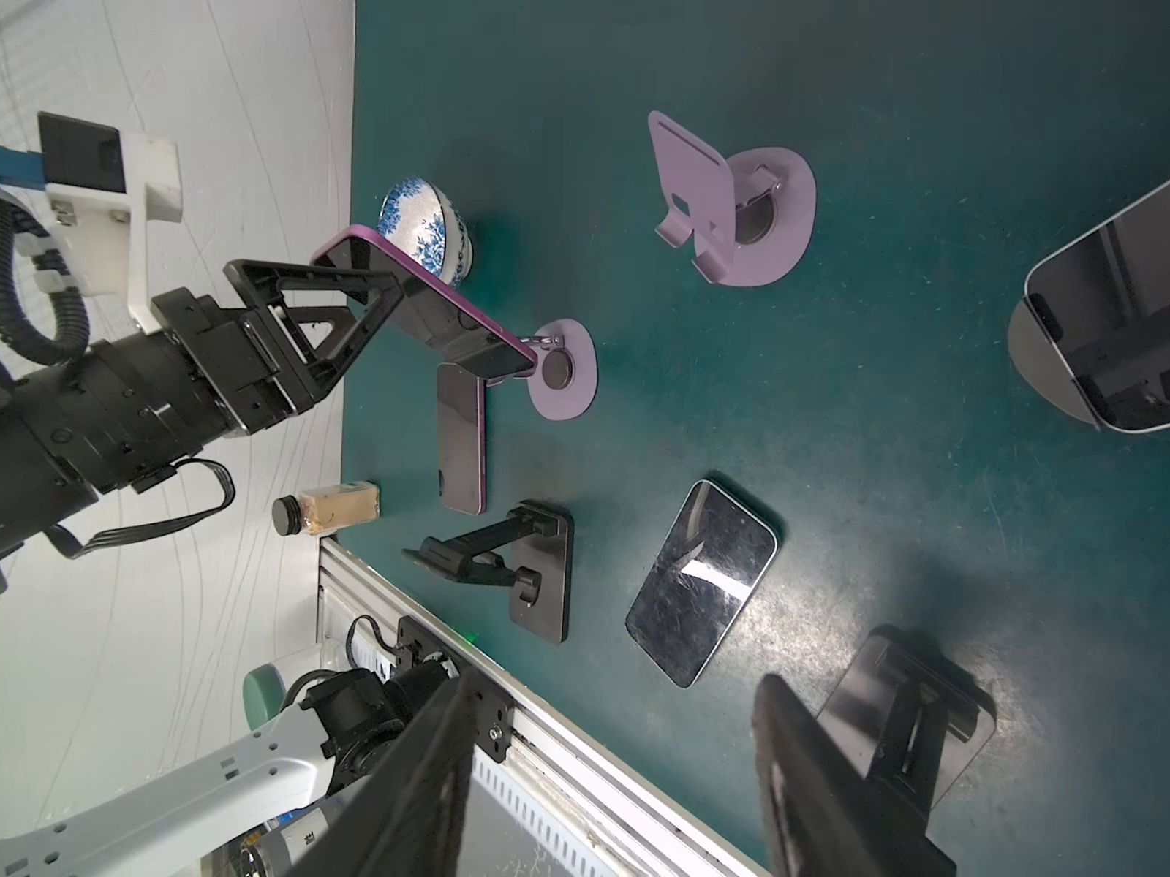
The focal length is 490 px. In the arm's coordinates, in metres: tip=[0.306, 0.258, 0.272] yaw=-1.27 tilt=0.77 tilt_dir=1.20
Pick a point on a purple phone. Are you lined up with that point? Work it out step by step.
Purple phone: at (435, 315)
Spot straight below the gripper: (864, 511)
Offset right in the image ≈ -0.235 m
Offset up in the image ≈ 0.116 m
Image right, in the arm's axes = (cos(yaw), sin(yaw)) = (cos(-1.27), sin(-1.27)) = (0.296, -0.955)
Image up, in the arm's axes = (-sin(yaw), cos(yaw)) = (0.955, 0.296)
Move = offset right × image right + offset up × image up = -0.235 × (0.296, -0.955) + 0.116 × (0.955, 0.296) = (0.041, 0.259) m
Target = tip + move = (0.306, 0.258) + (0.041, 0.259) = (0.347, 0.517) m
Length of the move = √(0.041² + 0.259²) = 0.262 m
Lined up (within 0.02 m)? 0.262 ≥ 0.02, so no
